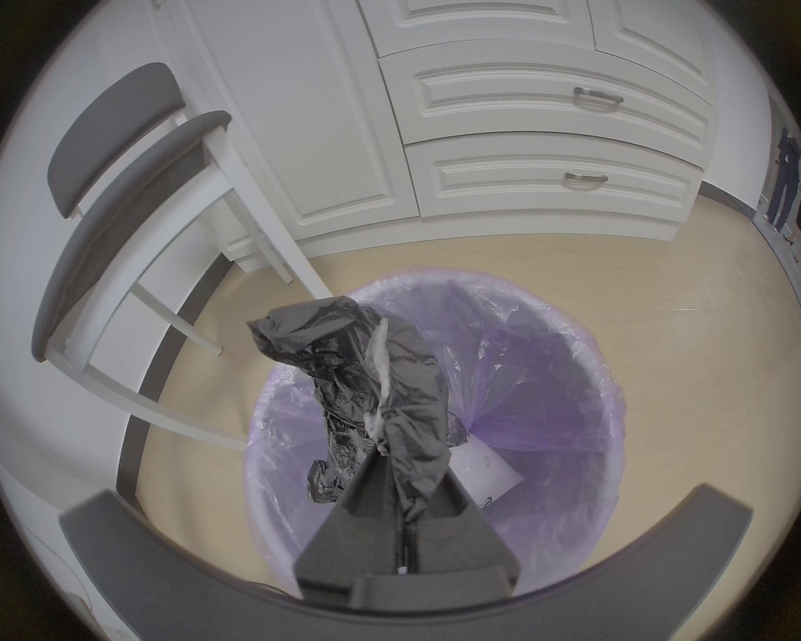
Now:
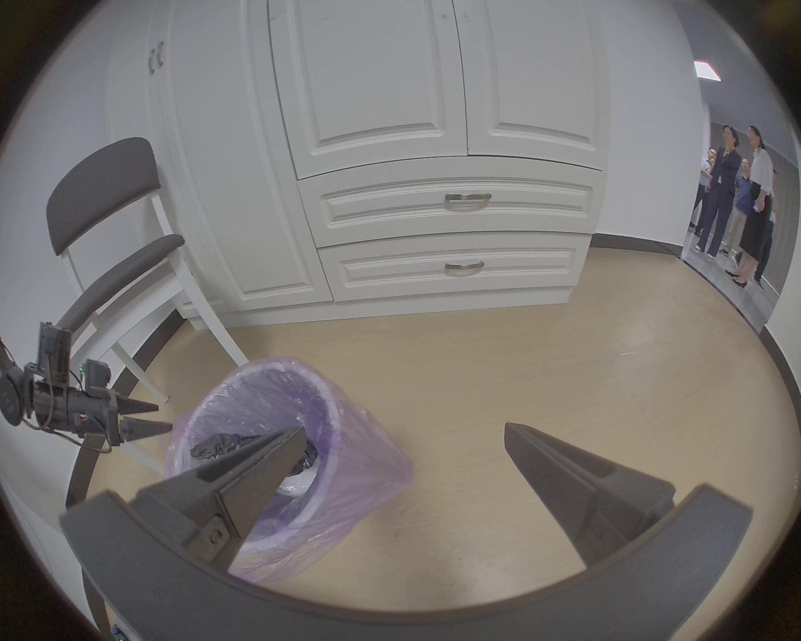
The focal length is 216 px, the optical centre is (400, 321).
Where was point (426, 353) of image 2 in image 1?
[543, 280]
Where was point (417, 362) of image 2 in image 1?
[536, 290]
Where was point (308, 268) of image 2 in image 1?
[390, 173]
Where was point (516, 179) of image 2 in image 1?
[644, 89]
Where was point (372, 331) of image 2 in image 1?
[470, 253]
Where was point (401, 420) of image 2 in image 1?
hidden
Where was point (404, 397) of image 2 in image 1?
hidden
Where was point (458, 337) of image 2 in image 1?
[575, 264]
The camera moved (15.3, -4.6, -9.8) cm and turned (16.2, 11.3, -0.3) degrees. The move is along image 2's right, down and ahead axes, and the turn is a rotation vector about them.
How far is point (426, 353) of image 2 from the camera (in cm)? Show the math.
Match in image 1: (543, 280)
Lens distortion: too large to triangulate
Depth: about 57.2 cm
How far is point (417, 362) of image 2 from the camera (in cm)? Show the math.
Match in image 1: (536, 290)
Lens distortion: too large to triangulate
Depth: about 55.2 cm
